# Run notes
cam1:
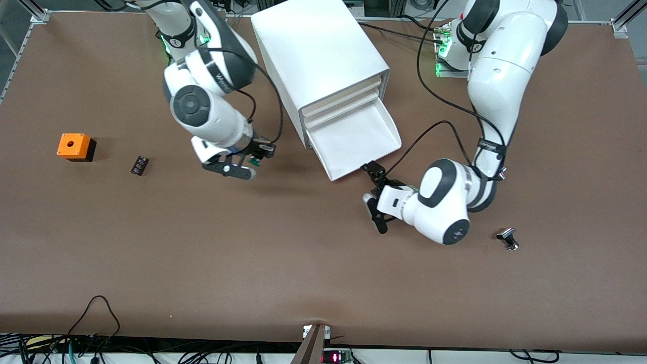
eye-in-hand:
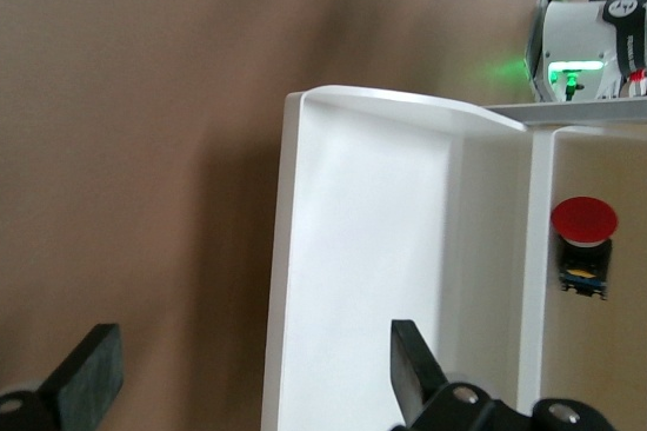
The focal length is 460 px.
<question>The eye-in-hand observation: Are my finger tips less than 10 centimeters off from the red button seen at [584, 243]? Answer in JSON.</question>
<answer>{"value": false}</answer>
